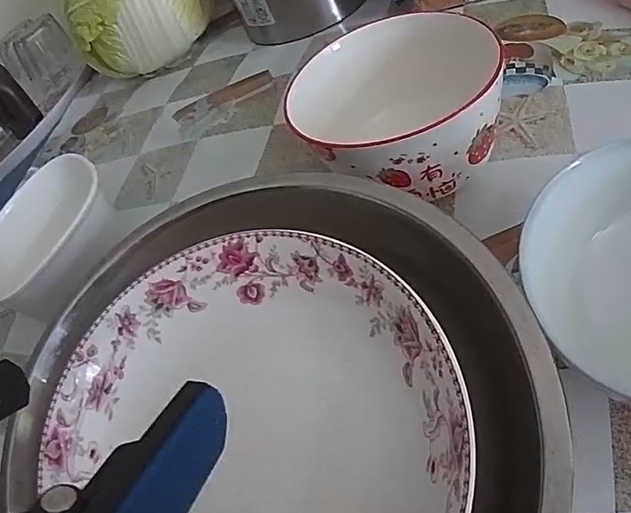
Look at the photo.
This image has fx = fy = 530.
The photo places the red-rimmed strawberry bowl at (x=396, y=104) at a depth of 32.5 cm.
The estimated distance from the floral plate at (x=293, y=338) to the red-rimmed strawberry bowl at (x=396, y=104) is 18.0 cm.
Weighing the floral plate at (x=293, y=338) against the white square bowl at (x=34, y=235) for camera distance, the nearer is the floral plate.
